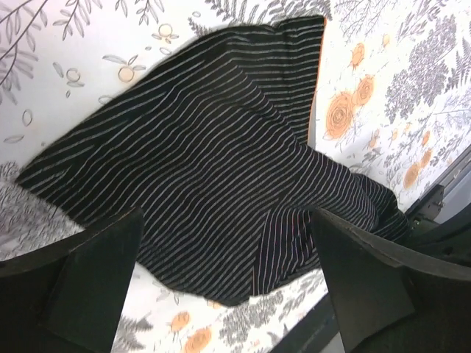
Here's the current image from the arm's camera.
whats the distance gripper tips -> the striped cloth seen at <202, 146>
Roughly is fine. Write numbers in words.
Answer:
Six centimetres.
